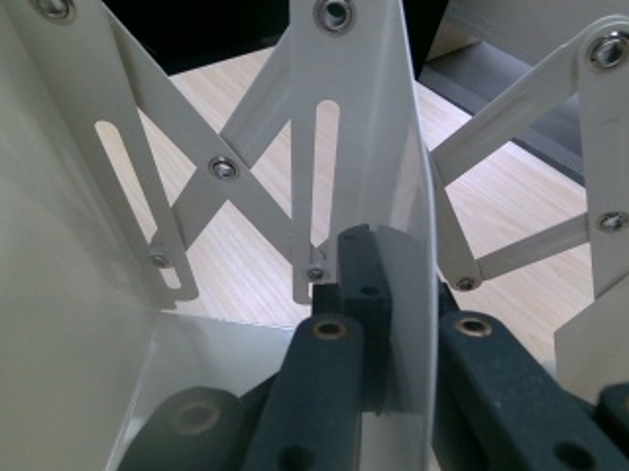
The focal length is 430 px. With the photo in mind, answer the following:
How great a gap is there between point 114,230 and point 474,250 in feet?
0.821

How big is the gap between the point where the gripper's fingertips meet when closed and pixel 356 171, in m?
0.025

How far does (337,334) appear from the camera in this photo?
7.0cm

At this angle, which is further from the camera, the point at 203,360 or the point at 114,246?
the point at 203,360

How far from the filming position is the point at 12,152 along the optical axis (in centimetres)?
12.1

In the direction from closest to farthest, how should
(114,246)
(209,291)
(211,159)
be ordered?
(211,159)
(114,246)
(209,291)

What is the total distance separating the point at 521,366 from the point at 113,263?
6.95 inches

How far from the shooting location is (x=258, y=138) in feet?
0.422

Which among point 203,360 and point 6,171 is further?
point 203,360

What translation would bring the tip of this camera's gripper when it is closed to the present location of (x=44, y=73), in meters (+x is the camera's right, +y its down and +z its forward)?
(-0.085, -0.049, 0.003)

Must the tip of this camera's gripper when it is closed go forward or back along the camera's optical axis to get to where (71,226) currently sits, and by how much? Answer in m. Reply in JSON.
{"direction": "forward", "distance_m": 0.054}

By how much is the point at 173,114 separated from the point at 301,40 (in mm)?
52

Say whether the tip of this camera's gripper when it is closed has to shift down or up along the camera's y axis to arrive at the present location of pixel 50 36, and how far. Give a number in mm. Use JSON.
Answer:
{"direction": "up", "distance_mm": 53}

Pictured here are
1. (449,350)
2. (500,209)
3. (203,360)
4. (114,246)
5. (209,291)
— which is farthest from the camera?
(500,209)

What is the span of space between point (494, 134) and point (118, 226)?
0.501 ft

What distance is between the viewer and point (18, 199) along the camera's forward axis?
12.7cm

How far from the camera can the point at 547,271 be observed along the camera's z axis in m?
0.316

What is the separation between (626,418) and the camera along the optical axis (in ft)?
0.171

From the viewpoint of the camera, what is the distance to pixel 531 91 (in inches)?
3.94

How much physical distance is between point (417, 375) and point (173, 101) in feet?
0.317

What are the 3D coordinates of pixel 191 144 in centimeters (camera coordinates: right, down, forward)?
(-3.8, -2.8, 13.5)

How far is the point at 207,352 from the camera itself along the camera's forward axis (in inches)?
9.99

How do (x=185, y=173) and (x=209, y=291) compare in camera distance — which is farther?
(x=185, y=173)

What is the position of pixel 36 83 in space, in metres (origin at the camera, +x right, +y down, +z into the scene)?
(-0.075, -0.041, 0.118)

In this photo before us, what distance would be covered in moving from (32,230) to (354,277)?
0.361ft

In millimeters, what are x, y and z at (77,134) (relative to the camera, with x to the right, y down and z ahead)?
(-76, -33, 140)

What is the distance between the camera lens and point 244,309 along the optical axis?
0.281 meters
